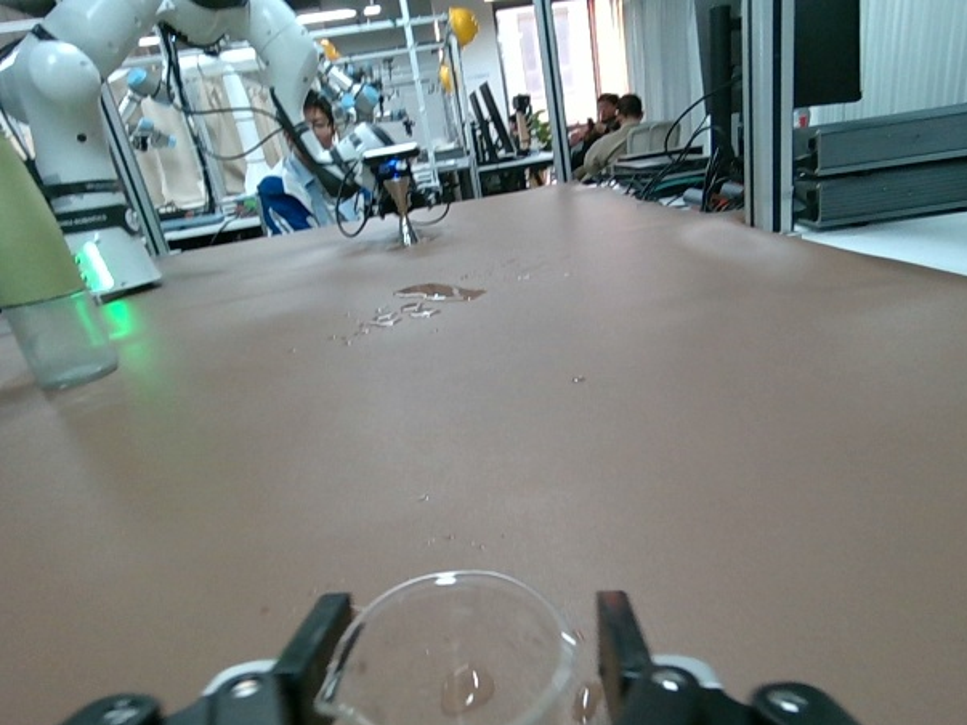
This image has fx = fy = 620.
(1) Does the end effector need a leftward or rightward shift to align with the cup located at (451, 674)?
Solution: Left.
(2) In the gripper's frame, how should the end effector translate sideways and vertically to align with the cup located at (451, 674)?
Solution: Left by 1.0 cm, down by 3.8 cm.
